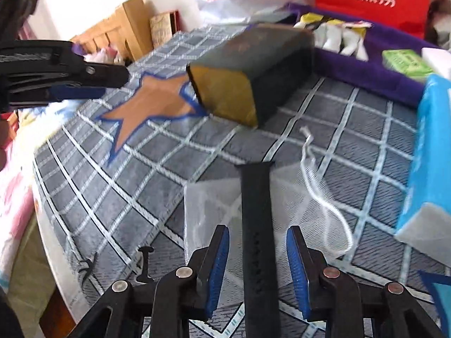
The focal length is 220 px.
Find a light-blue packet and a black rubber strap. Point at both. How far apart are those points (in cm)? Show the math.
Light-blue packet: at (437, 210), depth ~ 8.1 cm
Black rubber strap: at (258, 239), depth ~ 13.9 cm
Gap in the image plane ~ 9.5 cm
Depth gap = 13.9 - 8.1 = 5.8 cm
Total distance = sqrt(gap in the image plane**2 + depth gap**2) = sqrt(9.5**2 + 5.8**2) = 11.1 cm
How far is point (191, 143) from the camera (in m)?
0.197
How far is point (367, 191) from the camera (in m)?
0.148
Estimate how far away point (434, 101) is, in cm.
12.2
